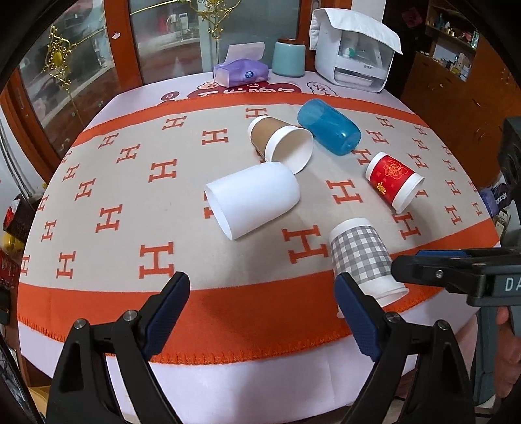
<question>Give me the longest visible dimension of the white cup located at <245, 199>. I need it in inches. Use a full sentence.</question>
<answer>The estimated length of the white cup located at <245, 199> is 4.1 in.</answer>
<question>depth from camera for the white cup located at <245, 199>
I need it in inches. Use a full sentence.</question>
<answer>Seen from the camera, the white cup located at <245, 199> lies at a depth of 7.5 in.</answer>
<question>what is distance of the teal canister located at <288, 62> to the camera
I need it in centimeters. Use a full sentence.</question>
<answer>The z-distance from the camera to the teal canister located at <288, 62> is 48.7 cm.</answer>
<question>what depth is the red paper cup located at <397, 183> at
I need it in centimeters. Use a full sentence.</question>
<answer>Along the camera's viewing axis, the red paper cup located at <397, 183> is 22.1 cm out.</answer>
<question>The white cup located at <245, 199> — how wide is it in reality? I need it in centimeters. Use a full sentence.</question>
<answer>A grasp on the white cup located at <245, 199> requires a jaw opening of about 6.1 cm.</answer>
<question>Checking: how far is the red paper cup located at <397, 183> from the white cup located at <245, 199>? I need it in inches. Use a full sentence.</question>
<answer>The straight-line distance between the red paper cup located at <397, 183> and the white cup located at <245, 199> is 8.0 in.</answer>
